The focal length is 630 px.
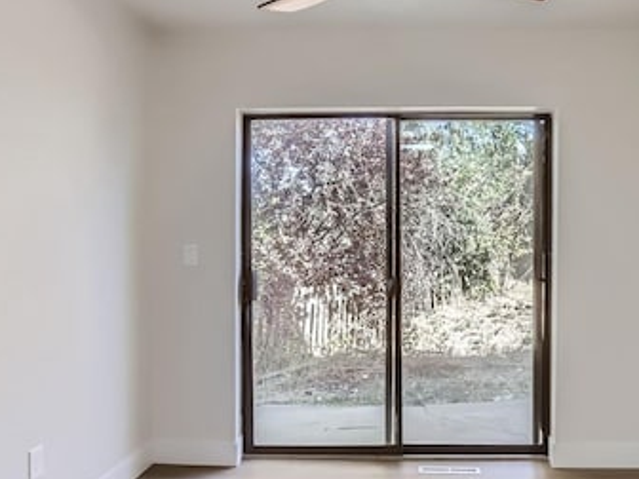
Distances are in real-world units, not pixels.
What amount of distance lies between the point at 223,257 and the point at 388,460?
1.41 metres

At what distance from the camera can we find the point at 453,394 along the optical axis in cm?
346

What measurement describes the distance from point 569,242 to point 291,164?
5.12ft

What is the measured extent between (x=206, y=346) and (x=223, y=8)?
172cm

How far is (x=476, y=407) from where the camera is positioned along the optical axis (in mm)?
3444

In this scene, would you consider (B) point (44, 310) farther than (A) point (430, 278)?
No

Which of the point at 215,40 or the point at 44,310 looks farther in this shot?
the point at 215,40

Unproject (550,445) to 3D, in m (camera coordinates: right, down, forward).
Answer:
(1.24, 1.10, 3.25)

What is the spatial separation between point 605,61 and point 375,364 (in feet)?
6.70

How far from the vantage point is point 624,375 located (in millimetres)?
3174

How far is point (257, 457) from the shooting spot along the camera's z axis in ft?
11.6

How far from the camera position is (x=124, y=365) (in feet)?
10.6

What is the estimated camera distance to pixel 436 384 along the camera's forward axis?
136 inches

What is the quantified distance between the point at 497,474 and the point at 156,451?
180 cm

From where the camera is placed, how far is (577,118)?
3.22m

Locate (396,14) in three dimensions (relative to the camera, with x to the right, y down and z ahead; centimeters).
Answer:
(39, -111, 311)

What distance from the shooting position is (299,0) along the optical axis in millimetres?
2282

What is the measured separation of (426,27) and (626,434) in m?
2.39

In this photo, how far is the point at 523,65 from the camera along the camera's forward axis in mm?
3254

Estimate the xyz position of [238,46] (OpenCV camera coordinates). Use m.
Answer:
(-0.41, -1.03, 3.48)
